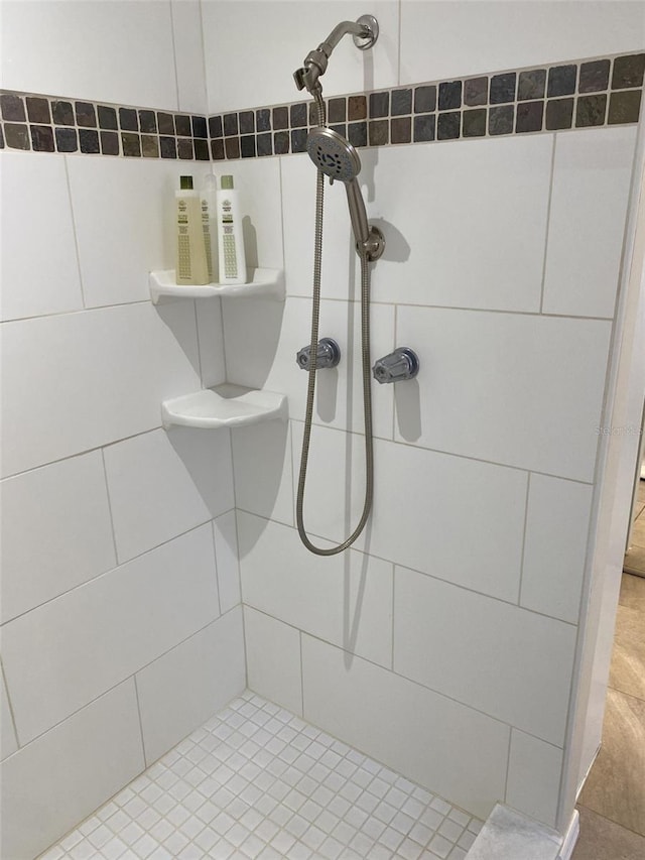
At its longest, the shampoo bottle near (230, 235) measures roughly twenty-one centimetres.
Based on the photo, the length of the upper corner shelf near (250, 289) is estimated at twenty-seven centimetres.
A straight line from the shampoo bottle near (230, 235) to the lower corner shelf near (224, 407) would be thirty-seven centimetres long.
